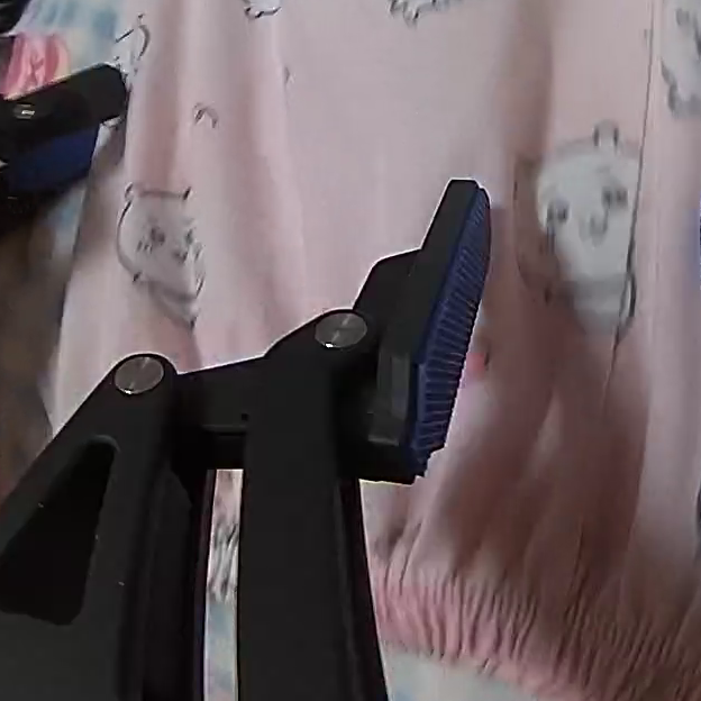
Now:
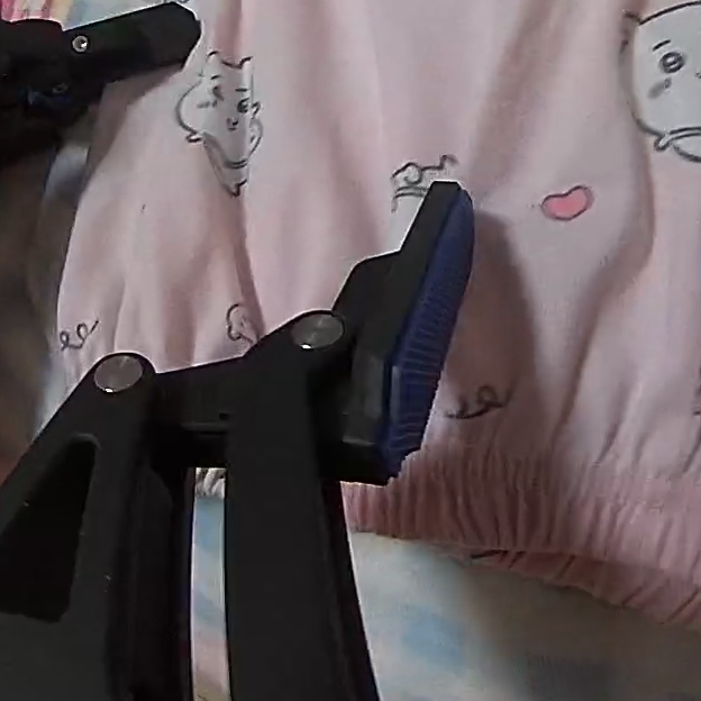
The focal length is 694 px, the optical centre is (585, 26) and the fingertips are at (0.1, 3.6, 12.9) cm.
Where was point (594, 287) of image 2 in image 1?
[499, 435]
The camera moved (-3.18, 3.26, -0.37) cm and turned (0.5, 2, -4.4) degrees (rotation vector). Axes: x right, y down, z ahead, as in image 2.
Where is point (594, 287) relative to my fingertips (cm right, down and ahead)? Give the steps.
Same point in image 1: (499, 435)
Lens distortion: too large to triangulate
Depth by eye ≈ 12.5 cm
Right of the camera ≈ 0.2 cm
Down from the camera ≈ 4.9 cm
Offset = (right, down, depth) - fingertips = (0.2, 4.9, 12.5) - (0.1, 3.6, 12.9) = (0.1, 1.3, -0.4) cm
Is that point where the fingertips would close? maybe
